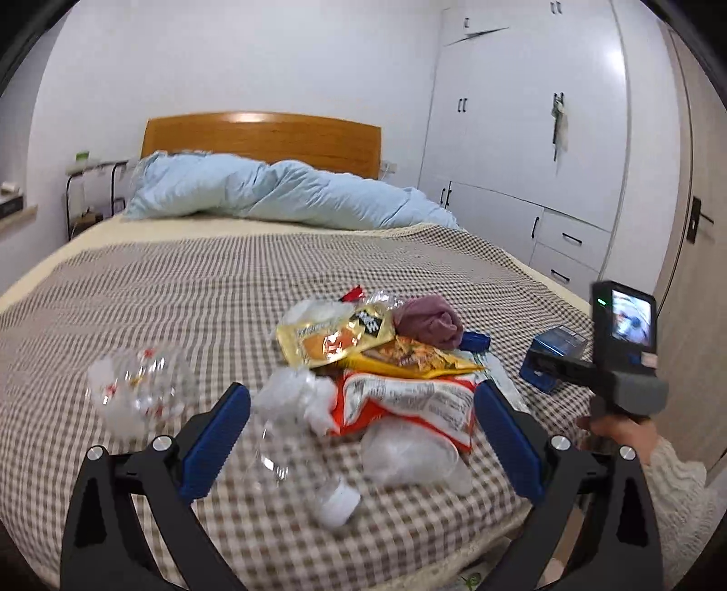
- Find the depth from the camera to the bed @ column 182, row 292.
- 41.9 centimeters.
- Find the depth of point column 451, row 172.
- 186.3 centimeters.
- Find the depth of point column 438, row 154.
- 197.5 centimeters.
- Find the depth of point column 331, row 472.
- 18.9 centimeters.
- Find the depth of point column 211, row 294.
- 42.9 centimeters.
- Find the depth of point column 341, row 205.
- 92.6 centimeters.
